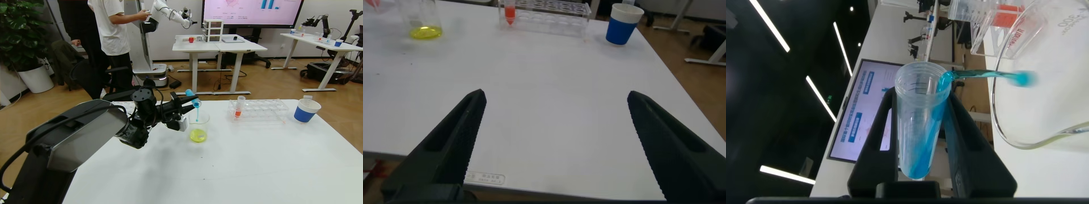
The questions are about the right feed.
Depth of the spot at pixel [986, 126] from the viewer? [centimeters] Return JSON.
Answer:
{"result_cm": 201.9}
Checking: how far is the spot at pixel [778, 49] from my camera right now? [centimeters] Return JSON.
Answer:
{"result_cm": 349.8}
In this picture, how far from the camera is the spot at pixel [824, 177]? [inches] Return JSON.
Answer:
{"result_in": 108.0}
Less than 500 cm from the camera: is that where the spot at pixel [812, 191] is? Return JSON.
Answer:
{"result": true}
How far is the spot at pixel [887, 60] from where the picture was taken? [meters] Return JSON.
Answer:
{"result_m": 3.817}
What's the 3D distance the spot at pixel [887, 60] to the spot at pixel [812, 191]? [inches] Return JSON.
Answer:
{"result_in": 104.2}
